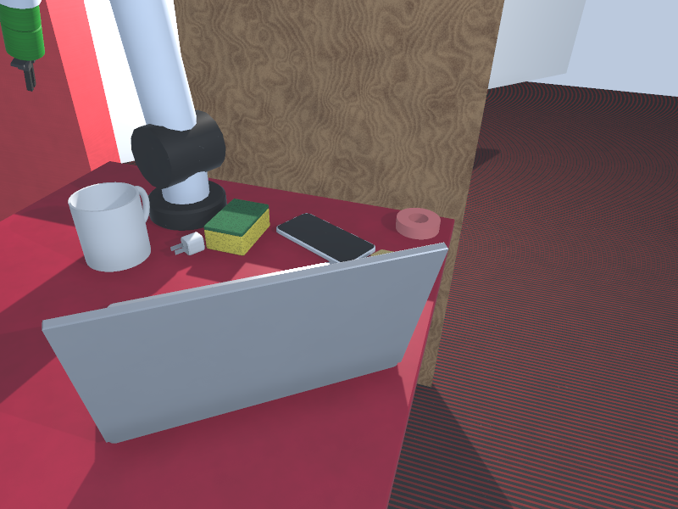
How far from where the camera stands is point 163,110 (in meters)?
0.712

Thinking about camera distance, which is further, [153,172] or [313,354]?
[153,172]

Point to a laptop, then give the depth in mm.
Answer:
(241, 340), 409 mm

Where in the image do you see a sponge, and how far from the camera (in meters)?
(237,226), 0.725 meters

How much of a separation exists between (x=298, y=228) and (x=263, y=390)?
1.136 ft

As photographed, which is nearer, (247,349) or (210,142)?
(247,349)

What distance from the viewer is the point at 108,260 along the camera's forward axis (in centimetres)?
68.1

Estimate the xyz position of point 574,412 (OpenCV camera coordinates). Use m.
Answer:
(0.683, 0.459, 1.444)

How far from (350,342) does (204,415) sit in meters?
0.159

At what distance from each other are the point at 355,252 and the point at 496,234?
5.571ft

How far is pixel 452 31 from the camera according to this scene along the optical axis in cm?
98.3

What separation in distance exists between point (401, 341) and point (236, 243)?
1.039 feet

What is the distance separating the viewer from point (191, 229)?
78.7cm

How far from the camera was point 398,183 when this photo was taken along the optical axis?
1189mm

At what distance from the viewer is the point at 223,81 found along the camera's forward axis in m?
1.187

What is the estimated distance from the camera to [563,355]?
1640 mm

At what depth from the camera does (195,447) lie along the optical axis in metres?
0.464

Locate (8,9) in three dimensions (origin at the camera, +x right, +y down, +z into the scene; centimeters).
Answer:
(-55.8, -41.2, 83.8)

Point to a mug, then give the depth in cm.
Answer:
(113, 227), 65.8 cm

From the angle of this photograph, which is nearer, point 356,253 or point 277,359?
point 277,359
